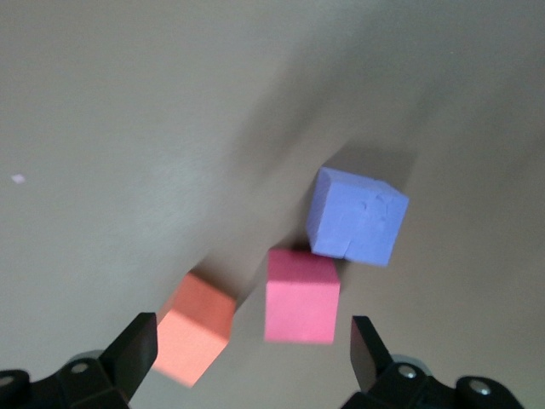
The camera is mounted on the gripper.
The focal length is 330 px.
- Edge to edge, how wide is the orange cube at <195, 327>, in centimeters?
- About 5.8 cm across.
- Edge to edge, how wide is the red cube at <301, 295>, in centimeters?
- About 6.1 cm across.
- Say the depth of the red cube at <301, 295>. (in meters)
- It's roughly 0.274 m from the lens.
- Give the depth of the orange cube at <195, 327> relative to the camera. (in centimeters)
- Approximately 28.0 cm.
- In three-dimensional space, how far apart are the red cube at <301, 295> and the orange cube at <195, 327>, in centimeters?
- Best guess: 9.5 cm.
